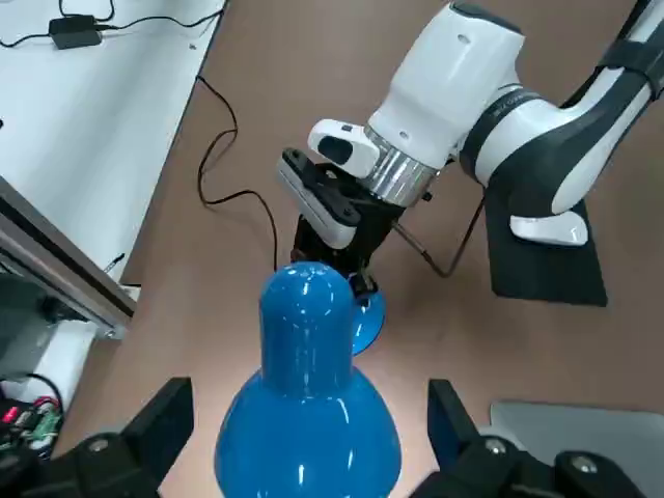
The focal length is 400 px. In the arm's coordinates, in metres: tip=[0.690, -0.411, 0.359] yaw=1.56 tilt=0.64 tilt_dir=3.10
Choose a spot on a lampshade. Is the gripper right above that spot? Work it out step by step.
Lampshade: at (308, 416)
Where the gripper would land: (313, 390)
Gap right in the image ≈ -0.002 m
Gap up in the image ≈ -0.010 m
Image right, in the arm's axes = (cos(yaw), sin(yaw)) = (cos(1.56), sin(1.56)) = (0.011, 1.000)
Image up, in the arm's axes = (-sin(yaw), cos(yaw)) = (-1.000, 0.011)
Move = gap right × image right + gap up × image up = -0.002 × (0.011, 1.000) + (-0.010) × (-1.000, 0.011) = (0.010, -0.002) m
New position = tip + move = (0.690, -0.411) + (0.010, -0.002) = (0.700, -0.413) m
Distance to move = √(0.010² + (-0.002)²) = 0.010 m
Lined up (within 0.02 m)? 0.010 < 0.02, so yes
